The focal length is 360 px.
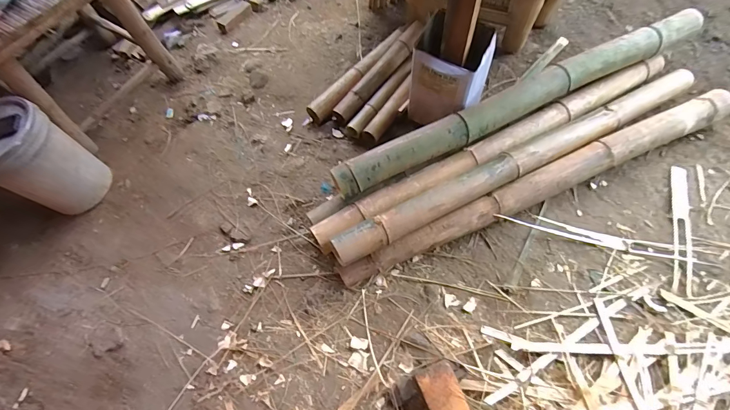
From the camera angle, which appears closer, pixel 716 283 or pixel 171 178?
pixel 716 283

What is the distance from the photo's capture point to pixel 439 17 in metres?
1.344

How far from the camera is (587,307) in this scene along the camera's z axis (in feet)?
3.805

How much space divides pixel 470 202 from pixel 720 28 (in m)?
1.785

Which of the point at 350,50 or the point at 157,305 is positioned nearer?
the point at 157,305

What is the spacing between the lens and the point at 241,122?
65.32 inches

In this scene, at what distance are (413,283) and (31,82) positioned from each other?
166.2 cm

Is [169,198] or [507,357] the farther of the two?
[169,198]

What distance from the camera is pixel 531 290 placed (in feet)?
3.921

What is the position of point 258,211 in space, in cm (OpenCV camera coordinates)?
(-41.2, 2.4, 139.9)

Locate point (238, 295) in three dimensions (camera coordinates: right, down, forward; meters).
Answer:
(-0.441, 0.315, 1.259)

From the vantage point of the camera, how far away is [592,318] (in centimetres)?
114.3

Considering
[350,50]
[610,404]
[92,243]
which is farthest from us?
[350,50]

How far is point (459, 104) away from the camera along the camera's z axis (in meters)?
1.329

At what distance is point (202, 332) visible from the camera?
119.1 centimetres

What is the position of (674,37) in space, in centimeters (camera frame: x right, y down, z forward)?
(124.3, -67.3, 145.5)

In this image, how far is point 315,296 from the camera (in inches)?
47.41

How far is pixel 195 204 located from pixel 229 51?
94.0cm

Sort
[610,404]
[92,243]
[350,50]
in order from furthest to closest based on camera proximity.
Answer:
1. [350,50]
2. [92,243]
3. [610,404]

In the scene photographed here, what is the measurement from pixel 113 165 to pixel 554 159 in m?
1.784

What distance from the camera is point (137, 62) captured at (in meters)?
1.992

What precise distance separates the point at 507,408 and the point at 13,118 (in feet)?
5.996

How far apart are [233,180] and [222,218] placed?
17.2cm
